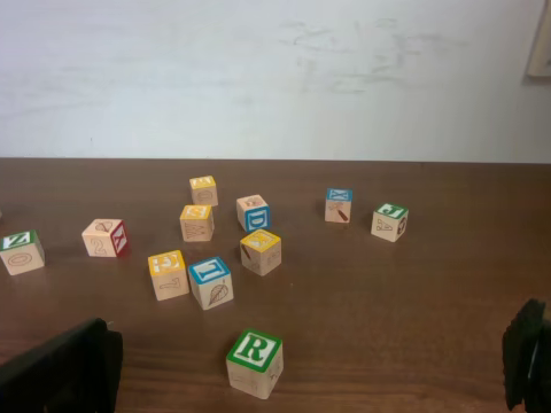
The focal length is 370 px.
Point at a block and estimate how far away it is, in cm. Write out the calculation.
Pixel: (255, 360)
Edges: (243, 391), (266, 334)
Apparent size = √((266 - 243)² + (391 - 334)²) = 61 px
Real size ≈ 4.2 cm
Depth = focal length × real size / apparent size = 370 × 4.2 / 61 = 25.5 cm
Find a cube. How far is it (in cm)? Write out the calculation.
Pixel: (260, 242)
Edges: (261, 230), (261, 274)
Apparent size = 274 - 230 = 44 px
Real size ≈ 4.5 cm
Depth = focal length × real size / apparent size = 370 × 4.5 / 44 = 37.8 cm
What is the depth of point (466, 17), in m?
0.52
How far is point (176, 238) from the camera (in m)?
0.43
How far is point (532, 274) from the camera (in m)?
0.37
